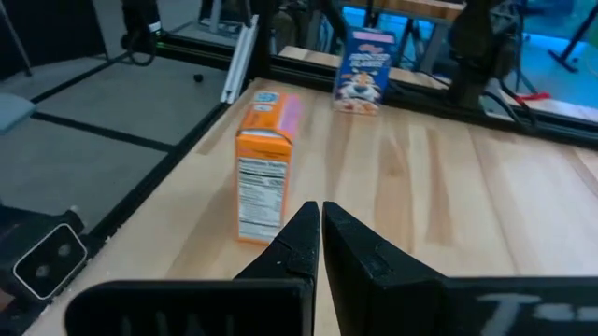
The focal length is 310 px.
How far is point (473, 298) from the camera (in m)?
0.034
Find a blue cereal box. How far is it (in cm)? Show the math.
Location: (370, 49)
Edge pixels: (352, 112), (375, 30)
Span in pixels = √((375 - 352)² + (112 - 30)²) = 85 px
Real span ≈ 12.5 cm
Depth = focal length × real span / span in pixels = 310 × 12.5 / 85 = 45.6 cm
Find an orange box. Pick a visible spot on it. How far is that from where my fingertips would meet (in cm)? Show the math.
Where the fingertips would meet: pixel (325, 220), depth ≈ 10.9 cm
Orange box: pixel (268, 126), depth ≈ 21.3 cm
Ahead = object depth - fingertip depth = 21.3 - 10.9 = 10.4 cm
Right of the fingertips ≈ -3.0 cm
Down from the fingertips ≈ -4.7 cm
Distance = √(ahead² + right² + down²) = √(10.4² + (-3.0)² + (-4.7)²) = 11.8 cm
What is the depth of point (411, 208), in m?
0.344
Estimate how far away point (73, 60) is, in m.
2.433
